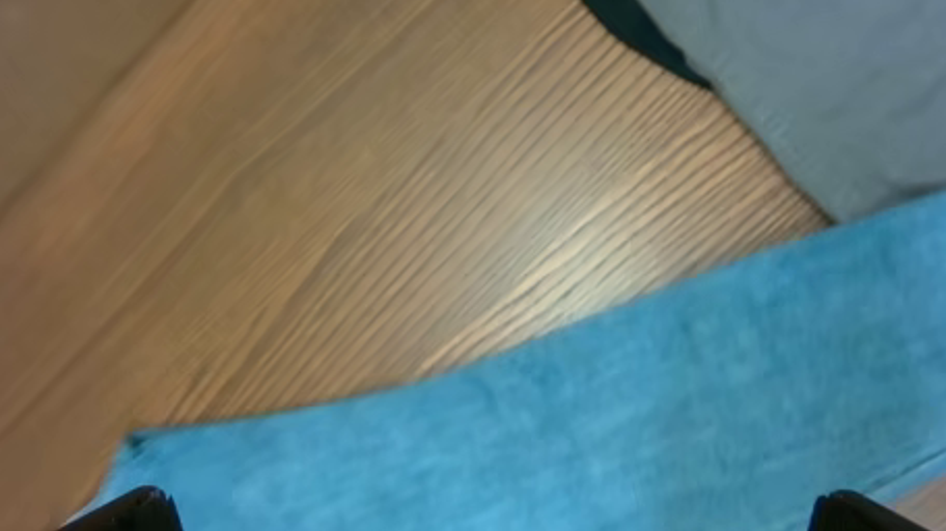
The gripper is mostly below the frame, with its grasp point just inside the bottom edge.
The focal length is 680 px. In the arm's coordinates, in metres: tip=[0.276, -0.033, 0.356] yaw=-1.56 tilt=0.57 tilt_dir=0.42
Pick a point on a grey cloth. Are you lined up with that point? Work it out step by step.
Grey cloth: pixel (924, 42)
Where the gripper would land: (629, 377)
Offset right in the image ≈ 0.176 m
Offset up in the image ≈ 0.200 m
Image right, in the arm's axes = (cos(yaw), sin(yaw)) = (cos(-1.56), sin(-1.56)) = (0.011, -1.000)
Image up, in the arm's axes = (-sin(yaw), cos(yaw)) = (1.000, 0.011)
Move = offset right * image right + offset up * image up = 0.176 * (0.011, -1.000) + 0.200 * (1.000, 0.011) = (0.202, -0.174) m
Target = tip + move = (0.276, -0.033) + (0.202, -0.174) = (0.478, -0.207) m
Length of the move = sqrt(0.202^2 + (-0.174)^2) = 0.267 m
Lined up (within 0.02 m)? 0.267 >= 0.02, so no
